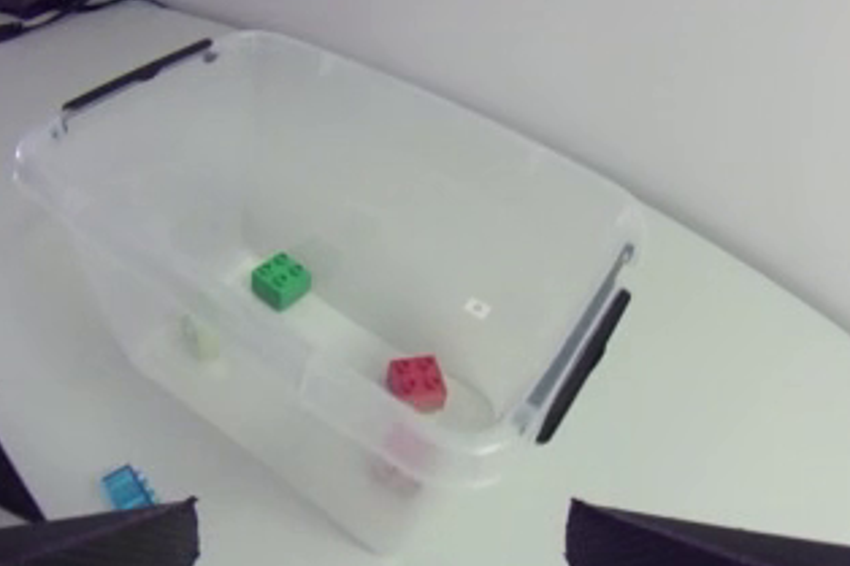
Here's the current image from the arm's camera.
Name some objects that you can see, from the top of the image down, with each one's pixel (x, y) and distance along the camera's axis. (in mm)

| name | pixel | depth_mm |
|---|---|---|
| lime green toy brick | [280, 280] | 433 |
| clear plastic storage bin | [380, 288] | 416 |
| red toy brick | [418, 383] | 393 |
| blue toy brick | [125, 488] | 315 |

